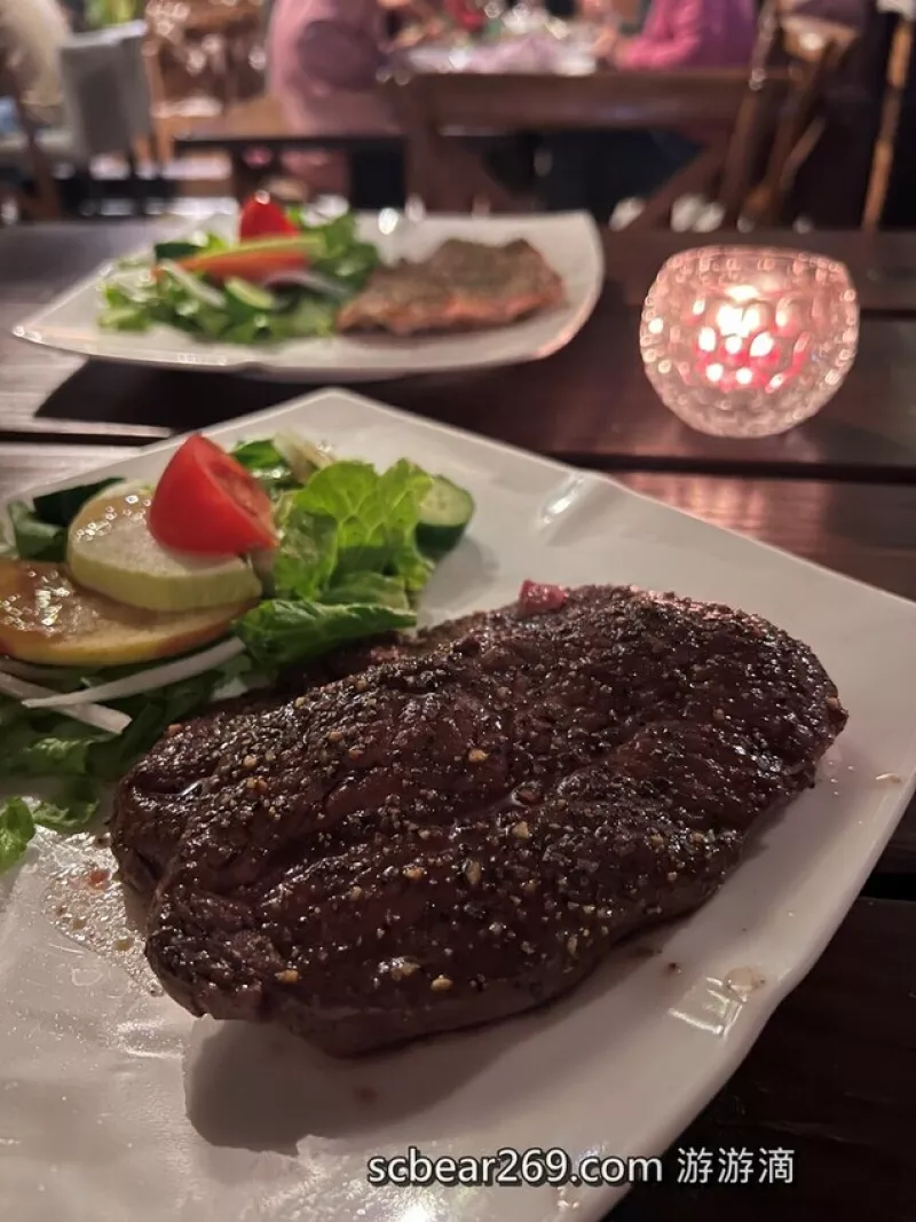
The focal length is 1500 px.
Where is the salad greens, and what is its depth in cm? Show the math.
Pixel: (243, 284)
Edges: (104, 304), (378, 261)
Size in pixels = √((378 - 104)² + (304 - 261)²) = 277 px
Physical size ≈ 12.9 cm
Distance = focal length · physical size / size in pixels = 1500 · 12.9 / 277 = 69.9 cm
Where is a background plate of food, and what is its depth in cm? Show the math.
Pixel: (336, 294)
Edges: (18, 329), (600, 280)
Size in pixels = √((600 - 18)² + (329 - 280)²) = 584 px
Physical size ≈ 26.5 cm
Distance = focal length · physical size / size in pixels = 1500 · 26.5 / 584 = 68.1 cm
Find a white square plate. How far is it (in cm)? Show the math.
Pixel: (365, 349)
Edges: (18, 334), (600, 281)
Size in pixels = √((600 - 18)² + (334 - 281)²) = 584 px
Physical size ≈ 25.6 cm
Distance = focal length · physical size / size in pixels = 1500 · 25.6 / 584 = 65.8 cm
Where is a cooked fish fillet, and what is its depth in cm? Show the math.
Pixel: (455, 290)
Edges: (337, 316), (554, 273)
Size in pixels = √((554 - 337)² + (316 - 273)²) = 221 px
Physical size ≈ 10.1 cm
Distance = focal length · physical size / size in pixels = 1500 · 10.1 / 221 = 68.6 cm
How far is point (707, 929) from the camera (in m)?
0.406
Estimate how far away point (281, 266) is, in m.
0.713
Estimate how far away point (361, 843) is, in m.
0.405
